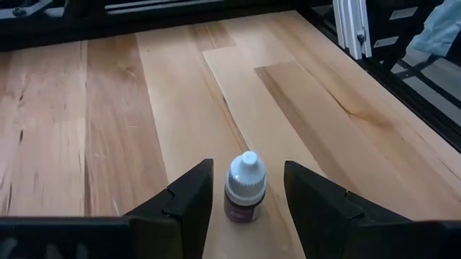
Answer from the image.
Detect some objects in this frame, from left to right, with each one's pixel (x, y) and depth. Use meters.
1. small white-capped bottle: [245, 183], 0.094 m
2. light blue plastic bag: [443, 25], 1.542 m

